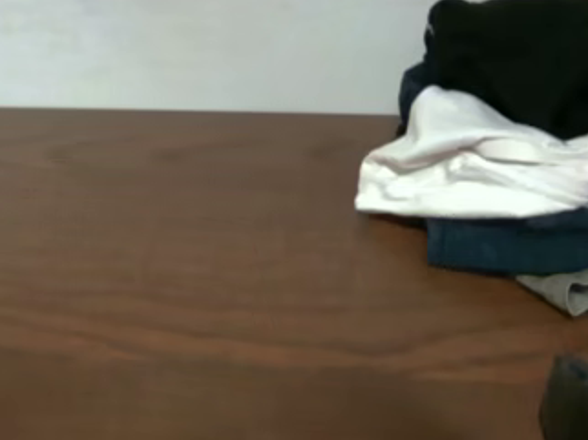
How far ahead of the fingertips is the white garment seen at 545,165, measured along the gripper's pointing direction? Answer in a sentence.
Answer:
The remaining forward travel before the fingers are even with the white garment seen at 545,165 is 270 mm.
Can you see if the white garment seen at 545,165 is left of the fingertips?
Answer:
no
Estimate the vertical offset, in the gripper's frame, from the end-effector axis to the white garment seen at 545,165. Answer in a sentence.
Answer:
For the arm to point straight at the white garment seen at 545,165, its up/down shift in the tool frame is 68 mm down.
